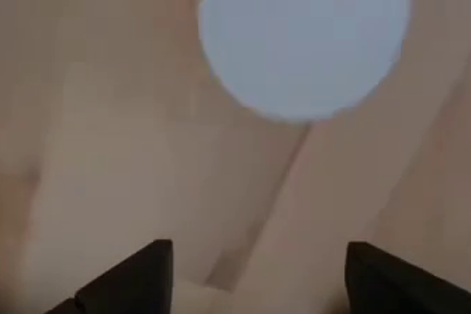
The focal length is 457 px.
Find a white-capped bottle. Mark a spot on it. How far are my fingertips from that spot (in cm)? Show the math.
Where the fingertips would meet: at (266, 265), depth ≈ 11.0 cm
White-capped bottle: at (304, 17), depth ≈ 9.6 cm
Ahead = object depth - fingertip depth = 9.6 - 11.0 = -1.4 cm
Right of the fingertips ≈ 0.7 cm
Down from the fingertips ≈ -5.5 cm
Straight-line distance = sqrt(ahead^2 + right^2 + down^2) = sqrt((-1.4)^2 + 0.7^2 + (-5.5)^2) = 5.7 cm
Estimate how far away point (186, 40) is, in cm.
15.8
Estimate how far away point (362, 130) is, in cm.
18.2
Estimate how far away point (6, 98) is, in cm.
15.7
